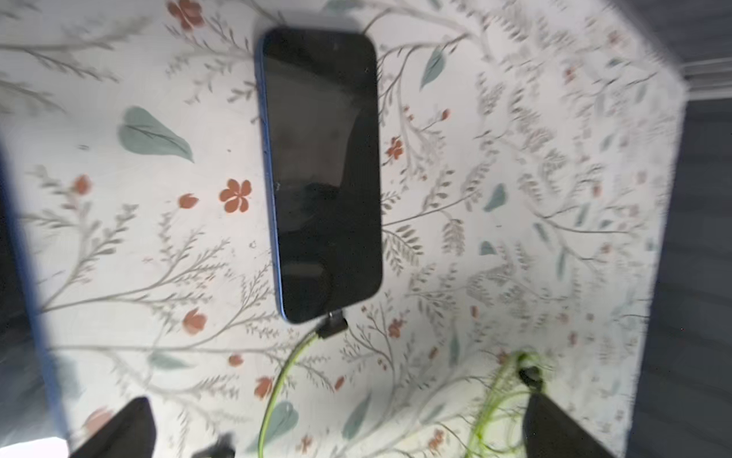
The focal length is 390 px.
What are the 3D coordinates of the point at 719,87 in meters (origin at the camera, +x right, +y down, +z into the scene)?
(0.488, -0.187, 0.566)

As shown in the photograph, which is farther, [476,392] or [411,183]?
[476,392]

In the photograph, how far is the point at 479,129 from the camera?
295mm

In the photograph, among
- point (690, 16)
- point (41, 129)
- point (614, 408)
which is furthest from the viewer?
point (614, 408)

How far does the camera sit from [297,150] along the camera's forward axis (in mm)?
194

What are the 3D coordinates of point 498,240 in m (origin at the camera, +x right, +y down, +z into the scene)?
(0.107, 0.007, 0.330)

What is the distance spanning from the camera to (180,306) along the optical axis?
17.8 centimetres

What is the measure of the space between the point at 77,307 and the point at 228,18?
134mm

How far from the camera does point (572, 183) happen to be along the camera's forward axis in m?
0.392

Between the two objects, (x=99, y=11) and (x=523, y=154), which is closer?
(x=99, y=11)

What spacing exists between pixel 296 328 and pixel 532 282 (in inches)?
9.59

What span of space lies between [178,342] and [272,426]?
76 mm

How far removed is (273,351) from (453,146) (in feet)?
0.578

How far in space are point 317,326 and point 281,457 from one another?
0.072 meters

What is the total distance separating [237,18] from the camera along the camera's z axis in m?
0.172

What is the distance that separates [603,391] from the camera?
0.509 m

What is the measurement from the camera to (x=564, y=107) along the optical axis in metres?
0.363

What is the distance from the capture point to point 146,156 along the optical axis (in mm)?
158

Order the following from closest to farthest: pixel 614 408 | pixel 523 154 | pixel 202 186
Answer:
pixel 202 186, pixel 523 154, pixel 614 408

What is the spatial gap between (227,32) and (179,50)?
0.024 meters

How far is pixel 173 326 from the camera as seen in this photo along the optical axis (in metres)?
0.178

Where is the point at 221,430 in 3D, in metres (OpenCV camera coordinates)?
(-0.076, 0.096, 0.202)
